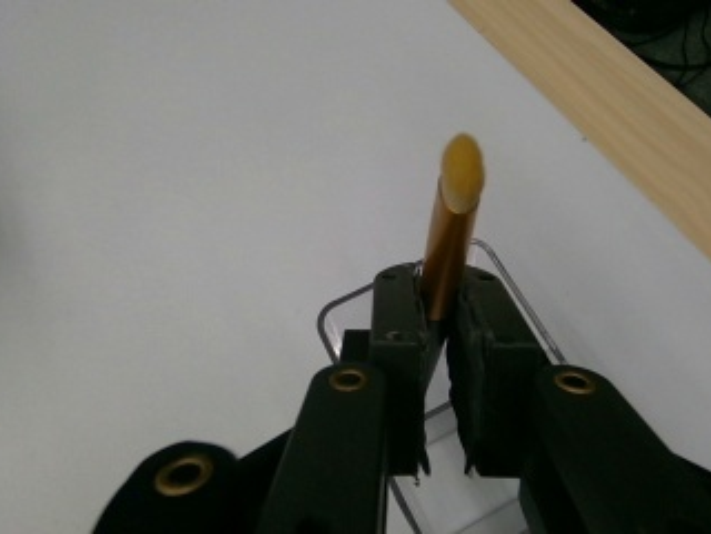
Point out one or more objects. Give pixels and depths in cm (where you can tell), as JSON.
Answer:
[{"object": "brush", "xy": [449, 239], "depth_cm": 8.5}, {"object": "organiser", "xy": [518, 294]}]

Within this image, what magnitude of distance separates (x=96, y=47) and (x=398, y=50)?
0.228 m

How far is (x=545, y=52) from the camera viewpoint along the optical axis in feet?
1.164

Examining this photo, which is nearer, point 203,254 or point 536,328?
point 536,328

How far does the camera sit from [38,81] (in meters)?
0.363

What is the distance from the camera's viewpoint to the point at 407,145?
302 mm

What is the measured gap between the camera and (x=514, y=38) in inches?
14.31

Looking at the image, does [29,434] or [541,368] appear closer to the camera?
[541,368]

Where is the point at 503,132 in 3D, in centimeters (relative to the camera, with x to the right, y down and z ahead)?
(9.4, -8.5, 30.0)

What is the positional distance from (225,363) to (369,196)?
0.124 meters

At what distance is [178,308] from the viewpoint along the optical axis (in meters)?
0.272

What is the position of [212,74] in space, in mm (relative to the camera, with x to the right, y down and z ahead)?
(-101, -137, 348)

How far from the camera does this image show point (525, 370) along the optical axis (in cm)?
7.4

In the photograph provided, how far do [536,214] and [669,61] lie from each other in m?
1.286

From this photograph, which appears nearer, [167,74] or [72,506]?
[72,506]

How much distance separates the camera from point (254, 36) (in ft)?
1.180

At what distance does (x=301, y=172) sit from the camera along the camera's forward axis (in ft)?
0.992

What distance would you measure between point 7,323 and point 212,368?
0.411 ft
